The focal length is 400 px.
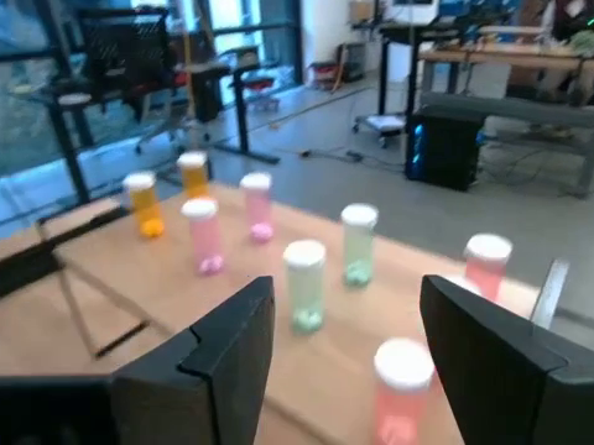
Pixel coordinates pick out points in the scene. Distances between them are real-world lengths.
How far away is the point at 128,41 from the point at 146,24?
14.4 cm

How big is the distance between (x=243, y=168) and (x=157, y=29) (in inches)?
47.63

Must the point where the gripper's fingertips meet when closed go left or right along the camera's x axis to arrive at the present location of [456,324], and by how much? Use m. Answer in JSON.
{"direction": "right", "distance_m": 0.018}

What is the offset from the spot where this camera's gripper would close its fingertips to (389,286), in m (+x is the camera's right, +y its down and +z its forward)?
(0.060, 0.034, 0.216)

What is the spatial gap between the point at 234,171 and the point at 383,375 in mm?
3074

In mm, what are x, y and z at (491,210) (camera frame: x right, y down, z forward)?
(1211, -73, 2424)

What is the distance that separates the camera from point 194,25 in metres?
3.760

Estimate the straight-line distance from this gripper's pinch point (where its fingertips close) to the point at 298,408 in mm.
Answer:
153

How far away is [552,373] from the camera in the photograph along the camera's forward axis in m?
0.056

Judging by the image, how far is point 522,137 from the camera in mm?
2847

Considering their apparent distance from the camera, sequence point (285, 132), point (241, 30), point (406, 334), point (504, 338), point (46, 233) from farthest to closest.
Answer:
1. point (241, 30)
2. point (285, 132)
3. point (46, 233)
4. point (406, 334)
5. point (504, 338)

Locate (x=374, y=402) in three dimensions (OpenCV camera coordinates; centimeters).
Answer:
(4.6, 10.5, 23.2)

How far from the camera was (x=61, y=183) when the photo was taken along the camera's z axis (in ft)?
10.303

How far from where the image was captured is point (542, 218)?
90.77 inches

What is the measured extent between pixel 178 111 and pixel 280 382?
373.6cm

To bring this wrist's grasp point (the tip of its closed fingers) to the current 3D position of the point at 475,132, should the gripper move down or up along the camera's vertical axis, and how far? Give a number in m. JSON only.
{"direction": "up", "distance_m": 0.590}

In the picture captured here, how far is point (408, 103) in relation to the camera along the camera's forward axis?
325.5cm

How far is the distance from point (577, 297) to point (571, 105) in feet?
4.776

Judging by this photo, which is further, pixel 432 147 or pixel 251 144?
pixel 251 144

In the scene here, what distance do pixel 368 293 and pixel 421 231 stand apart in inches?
80.28

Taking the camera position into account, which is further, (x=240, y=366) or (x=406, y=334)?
(x=406, y=334)

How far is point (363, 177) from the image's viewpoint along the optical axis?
2951mm

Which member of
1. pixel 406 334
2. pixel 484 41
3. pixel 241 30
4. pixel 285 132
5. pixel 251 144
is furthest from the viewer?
pixel 241 30

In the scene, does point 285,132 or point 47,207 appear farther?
point 285,132

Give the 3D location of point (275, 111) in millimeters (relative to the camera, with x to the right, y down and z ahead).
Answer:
(-239, -1263, 4590)

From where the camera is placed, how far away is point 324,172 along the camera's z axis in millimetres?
3062

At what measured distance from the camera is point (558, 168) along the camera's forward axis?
2.849 meters
